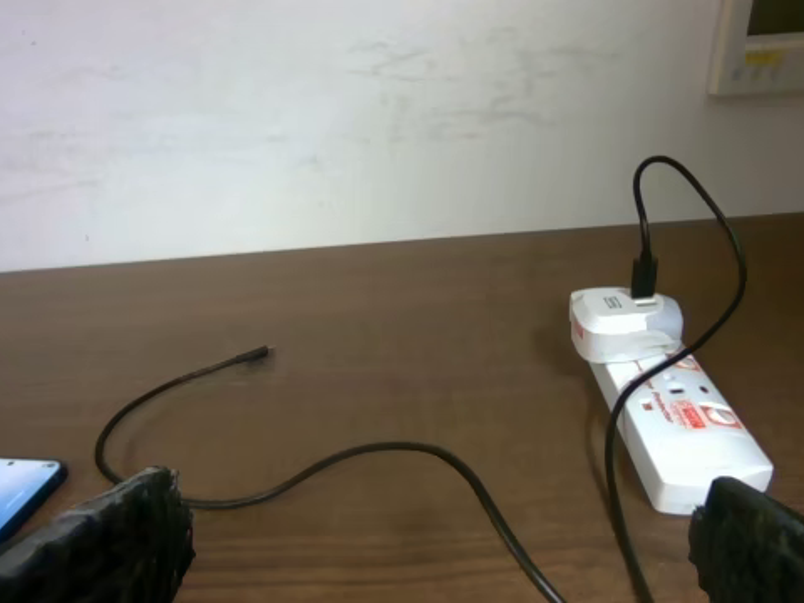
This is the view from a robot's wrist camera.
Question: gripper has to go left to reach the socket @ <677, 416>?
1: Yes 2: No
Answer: 2: No

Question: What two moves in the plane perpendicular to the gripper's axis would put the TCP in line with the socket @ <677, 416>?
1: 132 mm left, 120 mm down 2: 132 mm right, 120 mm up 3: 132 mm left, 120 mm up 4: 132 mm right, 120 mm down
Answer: 4: 132 mm right, 120 mm down

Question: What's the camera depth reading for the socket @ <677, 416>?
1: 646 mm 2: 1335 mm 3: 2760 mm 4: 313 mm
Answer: 4: 313 mm

